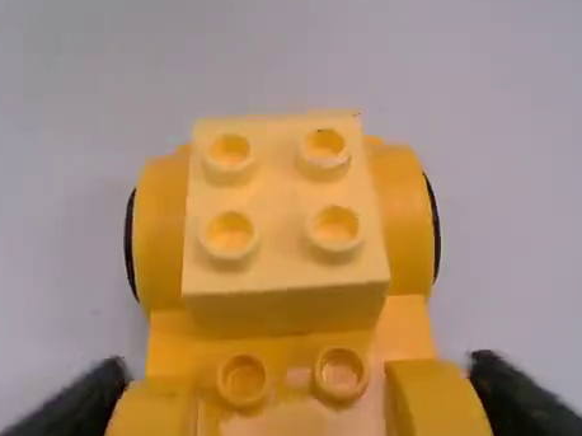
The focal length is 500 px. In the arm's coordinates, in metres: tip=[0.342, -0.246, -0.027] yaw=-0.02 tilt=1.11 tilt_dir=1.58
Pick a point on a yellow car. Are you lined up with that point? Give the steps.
Yellow car: at (295, 431)
Going straight down, the gripper lands at: (300, 380)
Offset right in the picture ≈ 0.000 m
Offset up in the picture ≈ -0.011 m
Picture right, in the arm's axes = (cos(yaw), sin(yaw)) = (cos(-0.02), sin(-0.02)) = (1.000, -0.020)
Picture up, in the arm's axes = (-sin(yaw), cos(yaw)) = (0.020, 1.000)
Move = offset right * picture right + offset up * picture up = 0.000 * (1.000, -0.020) + (-0.011) * (0.020, 1.000) = (0.000, -0.011) m
Goal = tip + move = (0.342, -0.246) + (0.000, -0.011) = (0.342, -0.257) m
Distance to move = sqrt(0.000^2 + (-0.011)^2) = 0.011 m
Lined up (within 0.02 m)? 0.011 < 0.02, so yes
